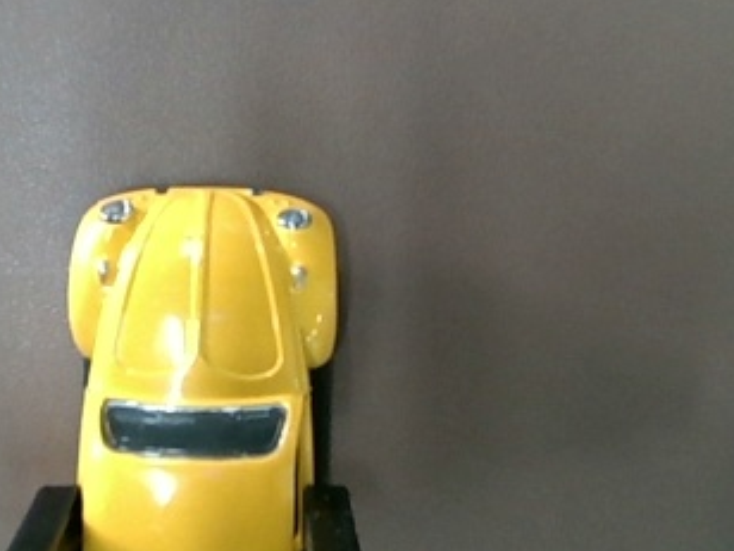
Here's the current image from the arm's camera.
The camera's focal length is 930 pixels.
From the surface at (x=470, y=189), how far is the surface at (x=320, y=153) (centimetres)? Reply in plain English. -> I get 2.9 centimetres.
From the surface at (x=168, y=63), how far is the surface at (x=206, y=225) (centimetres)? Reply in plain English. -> I get 3.6 centimetres.
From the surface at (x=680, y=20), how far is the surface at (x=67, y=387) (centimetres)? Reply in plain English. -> I get 13.4 centimetres.
